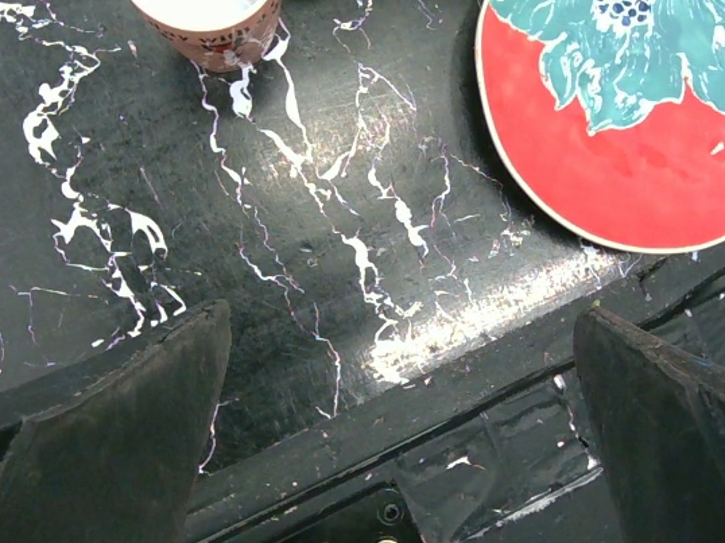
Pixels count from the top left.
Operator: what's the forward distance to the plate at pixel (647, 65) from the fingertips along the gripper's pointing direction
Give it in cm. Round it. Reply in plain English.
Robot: Approx. 23 centimeters.
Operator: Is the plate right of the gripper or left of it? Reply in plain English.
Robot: My answer: right.
